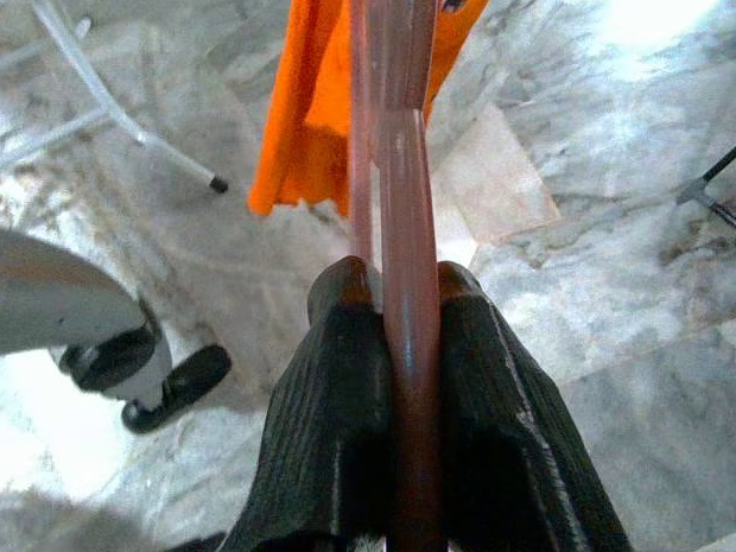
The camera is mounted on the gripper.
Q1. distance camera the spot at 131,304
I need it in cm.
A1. The spot at 131,304 sits about 47.9 cm away.

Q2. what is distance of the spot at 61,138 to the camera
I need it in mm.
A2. Its depth is about 1005 mm.

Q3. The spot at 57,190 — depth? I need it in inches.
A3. I'd estimate 37.7 in.

